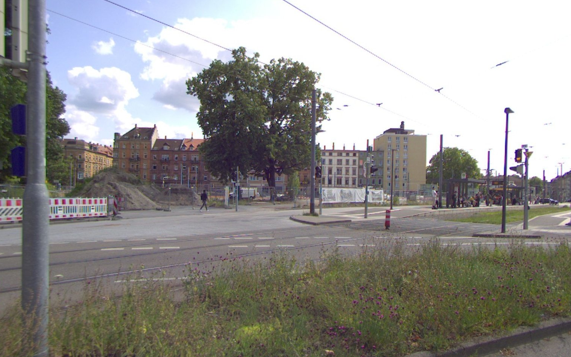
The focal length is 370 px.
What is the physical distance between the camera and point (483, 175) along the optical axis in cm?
5218

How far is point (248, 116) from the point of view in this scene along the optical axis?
5064 centimetres

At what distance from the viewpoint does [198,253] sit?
8.22m

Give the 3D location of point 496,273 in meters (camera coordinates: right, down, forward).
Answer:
(2.69, 1.17, 4.92)

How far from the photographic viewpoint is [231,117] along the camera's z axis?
168ft

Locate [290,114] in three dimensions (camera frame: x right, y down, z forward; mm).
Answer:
(613, -9597, 58866)

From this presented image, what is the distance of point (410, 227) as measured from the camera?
1590 cm

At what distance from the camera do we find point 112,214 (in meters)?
20.3

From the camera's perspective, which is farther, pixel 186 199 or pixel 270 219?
pixel 186 199

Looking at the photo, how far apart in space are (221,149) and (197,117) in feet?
25.3

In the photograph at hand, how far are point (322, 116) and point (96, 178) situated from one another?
109 ft

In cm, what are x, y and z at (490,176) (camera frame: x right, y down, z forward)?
(2712, -16, 5150)

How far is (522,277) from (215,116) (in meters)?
53.3

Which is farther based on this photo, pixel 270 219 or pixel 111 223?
pixel 270 219

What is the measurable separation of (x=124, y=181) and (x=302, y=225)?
1190 inches

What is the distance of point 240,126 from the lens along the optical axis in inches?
1888

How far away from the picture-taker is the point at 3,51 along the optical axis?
8.09 ft

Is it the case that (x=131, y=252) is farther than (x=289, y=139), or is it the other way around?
(x=289, y=139)

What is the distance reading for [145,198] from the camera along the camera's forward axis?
32.7 metres

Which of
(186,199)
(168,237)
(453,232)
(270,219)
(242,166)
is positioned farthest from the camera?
(242,166)

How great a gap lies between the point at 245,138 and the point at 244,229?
36.6m

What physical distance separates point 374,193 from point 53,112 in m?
38.7

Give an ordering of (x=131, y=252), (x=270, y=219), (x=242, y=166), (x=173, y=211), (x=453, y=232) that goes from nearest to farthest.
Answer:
(x=131, y=252) → (x=453, y=232) → (x=270, y=219) → (x=173, y=211) → (x=242, y=166)
